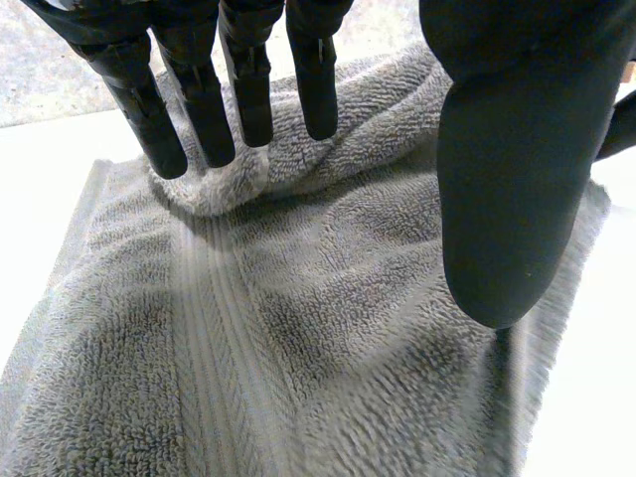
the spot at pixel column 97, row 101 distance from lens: 0.638 m
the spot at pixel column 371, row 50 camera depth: 0.903 m
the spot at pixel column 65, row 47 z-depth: 0.587 m
